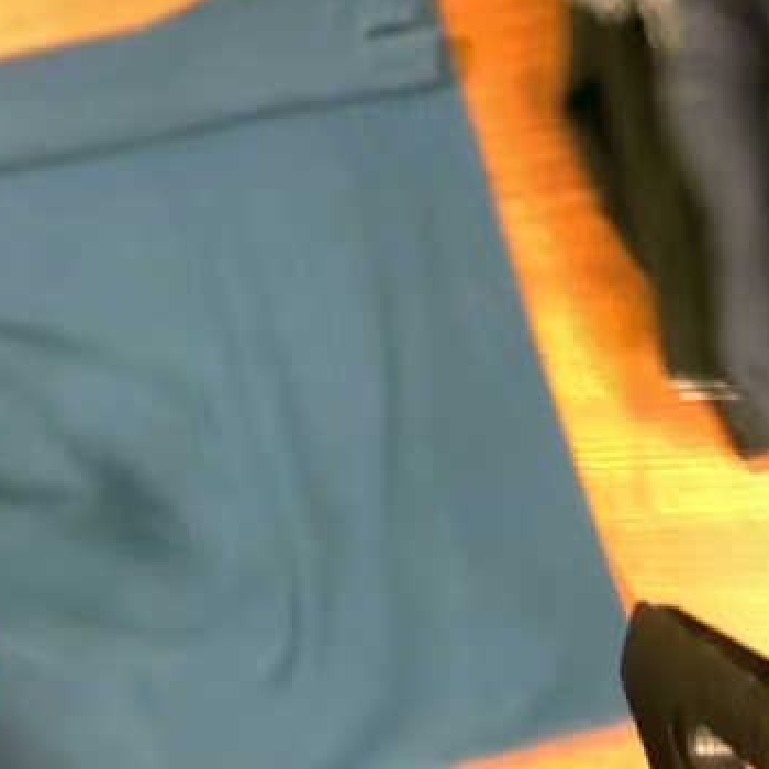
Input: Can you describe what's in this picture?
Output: A piece of clothing lies spread out on a wooden surface, with a dark gripper at the lower right and some blurry dark items at the upper right.
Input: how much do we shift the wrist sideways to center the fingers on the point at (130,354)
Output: left: 10.3 cm
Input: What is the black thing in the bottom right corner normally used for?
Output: Gripping and picking things up
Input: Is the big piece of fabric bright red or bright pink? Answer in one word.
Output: Blue-grey
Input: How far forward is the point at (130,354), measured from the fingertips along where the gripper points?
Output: 27.5 cm
